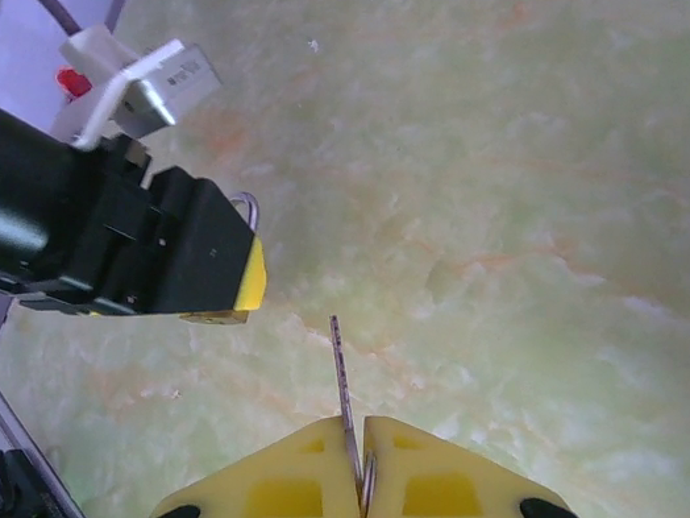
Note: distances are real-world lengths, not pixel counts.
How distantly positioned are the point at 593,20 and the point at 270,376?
23.7 cm

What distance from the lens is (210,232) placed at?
0.208 m

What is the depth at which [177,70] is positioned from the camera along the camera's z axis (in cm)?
22.5

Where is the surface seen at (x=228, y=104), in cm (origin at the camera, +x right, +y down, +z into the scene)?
(-8.5, -11.2, 37.0)

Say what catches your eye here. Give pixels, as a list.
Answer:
- key [341, 382]

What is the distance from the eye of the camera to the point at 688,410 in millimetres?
171

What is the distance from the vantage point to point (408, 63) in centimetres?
27.7

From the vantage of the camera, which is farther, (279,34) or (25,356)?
(25,356)

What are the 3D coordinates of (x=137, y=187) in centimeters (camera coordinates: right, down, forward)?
(-7.7, -2.7, 19.1)

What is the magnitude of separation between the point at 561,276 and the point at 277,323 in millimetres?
156

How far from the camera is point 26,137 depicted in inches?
6.96

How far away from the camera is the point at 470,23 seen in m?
0.258

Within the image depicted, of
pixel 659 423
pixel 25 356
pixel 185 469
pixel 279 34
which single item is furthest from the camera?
pixel 25 356

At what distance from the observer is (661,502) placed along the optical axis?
17.0cm

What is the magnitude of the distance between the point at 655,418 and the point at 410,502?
14.5 cm

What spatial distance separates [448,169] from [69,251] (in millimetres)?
167

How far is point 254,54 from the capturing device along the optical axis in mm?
365

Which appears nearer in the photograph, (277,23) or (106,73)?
(106,73)
